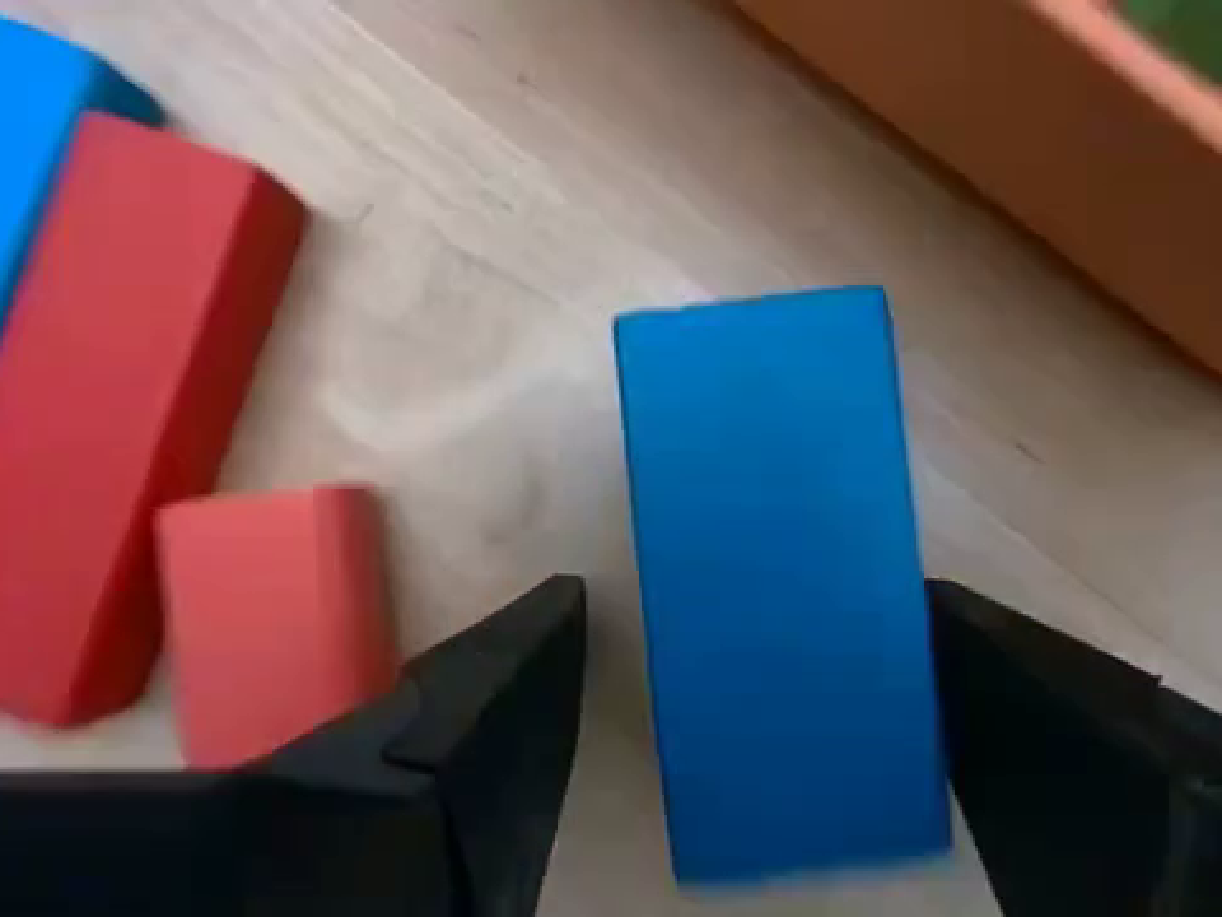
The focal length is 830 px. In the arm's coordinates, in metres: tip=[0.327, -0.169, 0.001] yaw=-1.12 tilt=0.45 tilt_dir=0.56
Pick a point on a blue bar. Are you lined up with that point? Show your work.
Blue bar: at (772, 561)
Going straight down, the gripper lands at: (760, 602)
Gap right in the image ≈ 0.001 m
Gap up in the image ≈ 0.006 m
Image right, in the arm's axes = (cos(yaw), sin(yaw)) = (cos(-1.12), sin(-1.12)) = (0.436, -0.900)
Image up, in the arm's axes = (-sin(yaw), cos(yaw)) = (0.900, 0.436)
Move = gap right × image right + gap up × image up = 0.001 × (0.436, -0.900) + 0.006 × (0.900, 0.436) = (0.006, 0.002) m
Goal = tip + move = (0.327, -0.169) + (0.006, 0.002) = (0.333, -0.167) m
Distance to move = √(0.006² + 0.002²) = 0.006 m
Lined up (within 0.02 m)? 0.006 < 0.02, so yes
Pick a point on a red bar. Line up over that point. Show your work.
Red bar: at (95, 419)
Going straight down, the gripper lands at: (760, 602)
Gap right in the image ≈ -0.086 m
Gap up in the image ≈ 0.024 m
Image right, in the arm's axes = (cos(yaw), sin(yaw)) = (cos(-1.12), sin(-1.12)) = (0.436, -0.900)
Image up, in the arm's axes = (-sin(yaw), cos(yaw)) = (0.900, 0.436)
Move = gap right × image right + gap up × image up = -0.086 × (0.436, -0.900) + 0.024 × (0.900, 0.436) = (-0.016, 0.088) m
Goal = tip + move = (0.327, -0.169) + (-0.016, 0.088) = (0.311, -0.081) m
Distance to move = √((-0.016)² + 0.088²) = 0.089 m
Lined up before moving (within 0.02 m)? 0.089 ≥ 0.02, so no
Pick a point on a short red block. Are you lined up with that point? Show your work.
Short red block: at (273, 612)
Going straight down, the gripper lands at: (760, 602)
Gap right in the image ≈ -0.064 m
Gap up in the image ≈ 0.000 m
Image right, in the arm's axes = (cos(yaw), sin(yaw)) = (cos(-1.12), sin(-1.12)) = (0.436, -0.900)
Image up, in the arm's axes = (-sin(yaw), cos(yaw)) = (0.900, 0.436)
Move = gap right × image right + gap up × image up = -0.064 × (0.436, -0.900) + 0.000 × (0.900, 0.436) = (-0.028, 0.058) m
Goal = tip + move = (0.327, -0.169) + (-0.028, 0.058) = (0.299, -0.111) m
Distance to move = √((-0.028)² + 0.058²) = 0.064 m
Lined up (within 0.02 m)? 0.064 ≥ 0.02, so no
